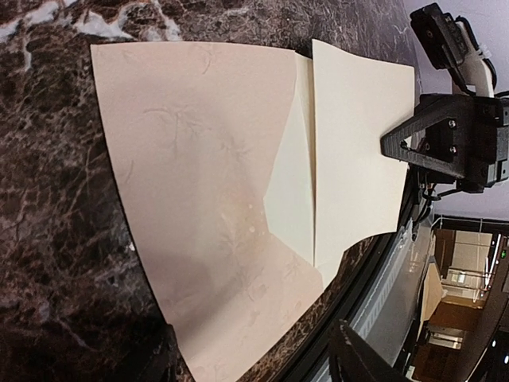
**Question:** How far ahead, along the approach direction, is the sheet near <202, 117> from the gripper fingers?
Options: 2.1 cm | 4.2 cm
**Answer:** 4.2 cm

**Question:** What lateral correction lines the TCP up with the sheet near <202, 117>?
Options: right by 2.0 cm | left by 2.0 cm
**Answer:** left by 2.0 cm

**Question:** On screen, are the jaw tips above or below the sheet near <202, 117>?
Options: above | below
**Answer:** below

